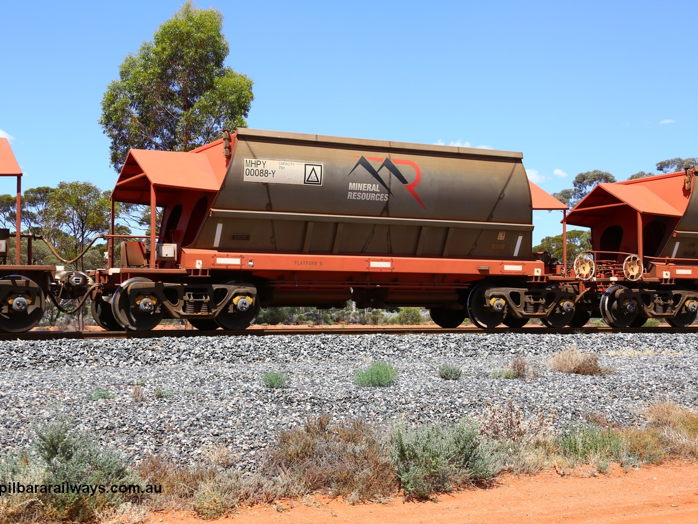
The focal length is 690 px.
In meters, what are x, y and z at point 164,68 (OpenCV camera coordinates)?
(-6.53, -6.84, 24.50)

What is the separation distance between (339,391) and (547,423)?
2.31 metres

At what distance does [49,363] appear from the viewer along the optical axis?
9.68 metres

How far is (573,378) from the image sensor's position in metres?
9.42

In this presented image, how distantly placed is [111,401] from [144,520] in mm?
2373

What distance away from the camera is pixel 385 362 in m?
9.71

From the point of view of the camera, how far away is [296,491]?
5.57m

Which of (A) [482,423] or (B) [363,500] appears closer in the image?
(B) [363,500]

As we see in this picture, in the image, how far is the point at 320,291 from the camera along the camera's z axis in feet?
46.3

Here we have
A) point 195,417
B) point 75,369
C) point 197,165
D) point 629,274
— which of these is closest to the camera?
point 195,417

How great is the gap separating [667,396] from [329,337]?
5.51 m

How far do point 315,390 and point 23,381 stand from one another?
342cm

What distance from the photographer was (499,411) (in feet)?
23.8

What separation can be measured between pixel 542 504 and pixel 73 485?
360 cm

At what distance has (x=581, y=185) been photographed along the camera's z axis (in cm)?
5475

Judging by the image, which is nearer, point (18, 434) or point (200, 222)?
point (18, 434)

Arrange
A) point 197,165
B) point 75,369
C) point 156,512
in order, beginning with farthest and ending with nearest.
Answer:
point 197,165, point 75,369, point 156,512

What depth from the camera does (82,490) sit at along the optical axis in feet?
16.5

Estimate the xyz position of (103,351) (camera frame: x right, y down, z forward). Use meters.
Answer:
(-3.66, 1.33, 10.32)

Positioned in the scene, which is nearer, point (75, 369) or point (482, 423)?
point (482, 423)

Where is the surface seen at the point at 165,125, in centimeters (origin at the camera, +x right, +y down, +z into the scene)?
(-645, -480, 2442)

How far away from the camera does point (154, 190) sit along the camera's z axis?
12419 mm

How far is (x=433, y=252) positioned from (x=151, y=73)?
14161 mm
